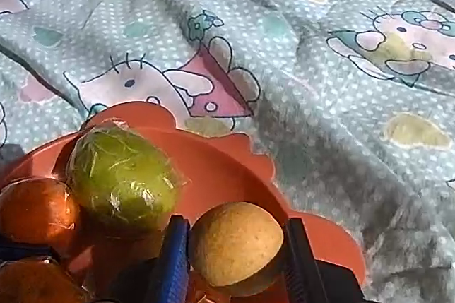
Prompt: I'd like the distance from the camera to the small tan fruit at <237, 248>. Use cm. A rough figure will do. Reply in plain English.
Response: Looking through the camera, the small tan fruit at <237, 248> is about 10 cm away.

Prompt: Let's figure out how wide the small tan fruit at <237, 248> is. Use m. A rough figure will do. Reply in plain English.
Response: The estimated width of the small tan fruit at <237, 248> is 0.02 m.

